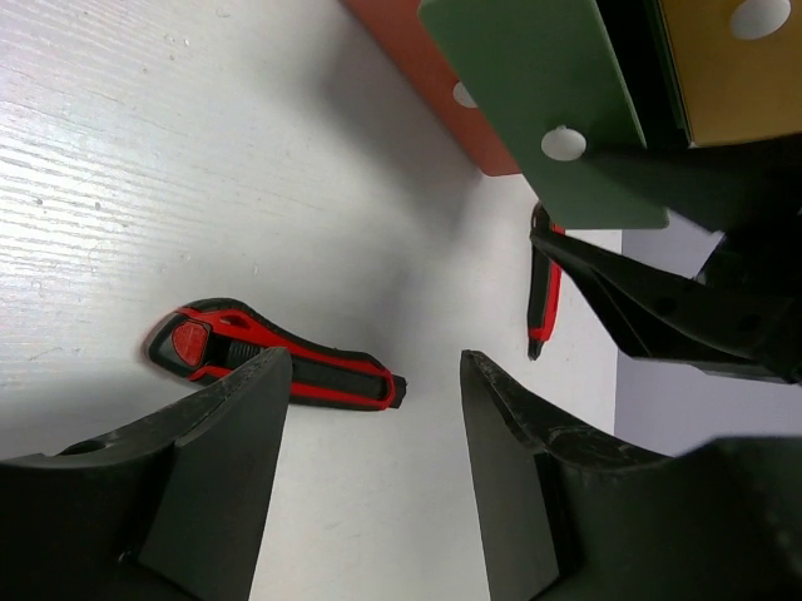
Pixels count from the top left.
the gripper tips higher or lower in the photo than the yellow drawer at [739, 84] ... Lower.
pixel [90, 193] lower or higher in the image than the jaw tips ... Higher.
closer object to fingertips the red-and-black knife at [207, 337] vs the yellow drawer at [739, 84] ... The red-and-black knife.
